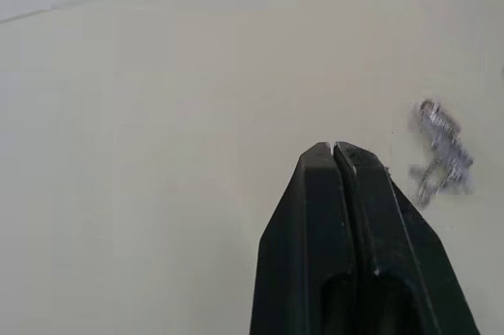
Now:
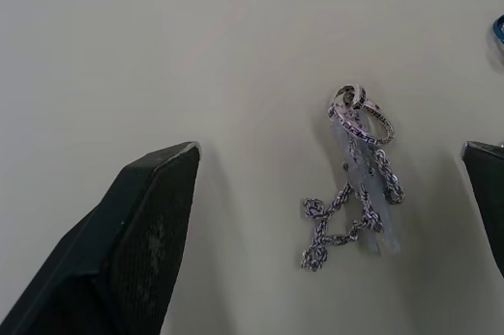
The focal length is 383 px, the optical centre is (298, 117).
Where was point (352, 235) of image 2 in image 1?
[443, 185]
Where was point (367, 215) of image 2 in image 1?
[454, 172]
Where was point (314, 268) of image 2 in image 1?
[422, 206]
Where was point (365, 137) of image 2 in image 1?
[446, 129]
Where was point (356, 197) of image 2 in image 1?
[444, 164]
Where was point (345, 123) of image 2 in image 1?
[434, 121]
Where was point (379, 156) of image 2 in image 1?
[456, 139]
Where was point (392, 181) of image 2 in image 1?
[465, 153]
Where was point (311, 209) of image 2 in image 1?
[415, 173]
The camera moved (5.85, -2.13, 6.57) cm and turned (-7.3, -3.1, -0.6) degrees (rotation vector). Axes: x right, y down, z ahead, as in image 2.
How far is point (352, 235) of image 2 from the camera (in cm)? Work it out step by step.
Same point in image 1: (443, 185)
Lens distortion: small
Without the rotation = (443, 185) rotated by (7.3, 3.1, 0.6) degrees = (464, 138)
Disparity in x = 464 − 352 = 112 px
Pixels from centre = 464 − 298 = 166 px
Depth = (focal length × move right − pixels from centre × move ahead) ÷ disparity = (383 × 5.85 − 166 × 6.57) ÷ 112 = (2240.55 − 1090.62) ÷ 112 = 1149.93 ÷ 112 = 10.3 cm
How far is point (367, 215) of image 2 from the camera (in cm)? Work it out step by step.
Same point in image 1: (454, 172)
Lens distortion: small
Without the rotation = (454, 172) rotated by (7.3, 3.1, 0.6) degrees = (477, 125)
Disparity in x = 477 − 367 = 110 px
Pixels from centre = 477 − 298 = 179 px
Depth = (focal length × move right − pixels from centre × move ahead) ÷ disparity = (383 × 5.85 − 179 × 6.57) ÷ 110 = (2240.55 − 1176.03) ÷ 110 = 1064.52 ÷ 110 = 9.7 cm
